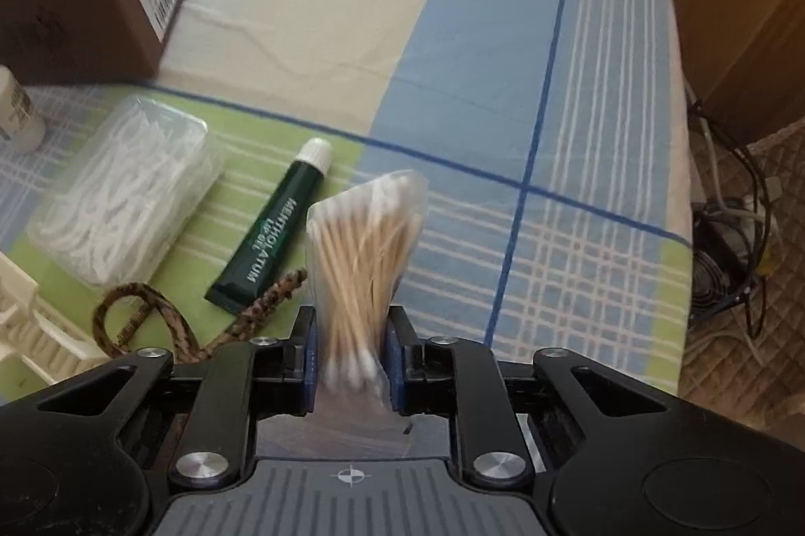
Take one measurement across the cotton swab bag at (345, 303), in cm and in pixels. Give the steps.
True span ≈ 6.1 cm
Opposite edges: (326, 388), (375, 178)
Span in the image = √((375 − 326)² + (388 − 178)²) = 216 px
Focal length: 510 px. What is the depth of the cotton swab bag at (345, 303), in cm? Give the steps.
Distance from the camera = focal length × true span / span in the image = 510 × 6.1 / 216 = 14.4 cm
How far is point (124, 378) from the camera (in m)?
0.080
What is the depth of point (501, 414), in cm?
6.9
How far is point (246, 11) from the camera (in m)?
0.277
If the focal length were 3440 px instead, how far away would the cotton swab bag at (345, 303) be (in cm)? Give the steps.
Distance from the camera = focal length × true span / span in the image = 3440 × 6.1 / 216 = 97.1 cm
